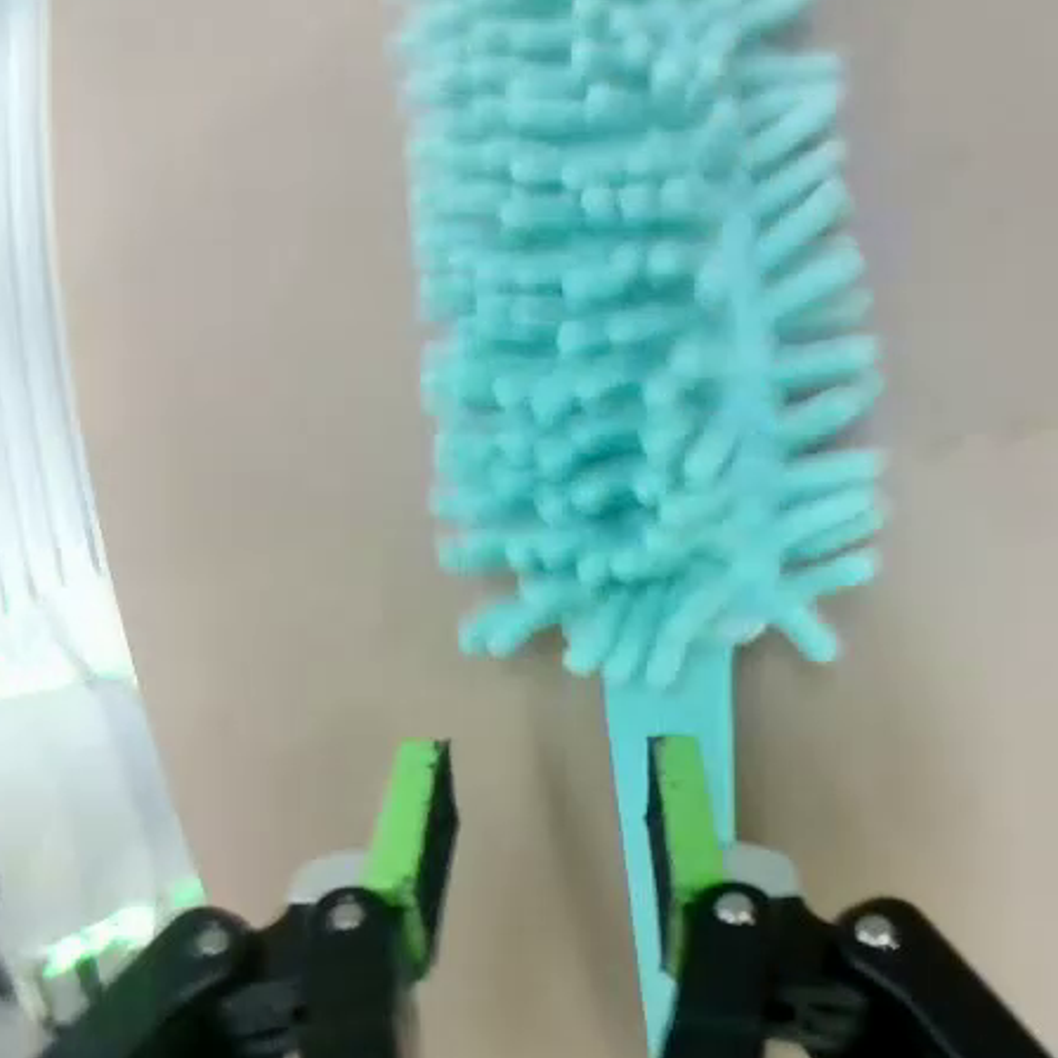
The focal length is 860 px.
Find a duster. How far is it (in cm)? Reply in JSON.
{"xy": [643, 336], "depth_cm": 21.1}
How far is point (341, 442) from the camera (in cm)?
25.6
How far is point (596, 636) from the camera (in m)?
0.221
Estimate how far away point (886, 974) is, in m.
0.083
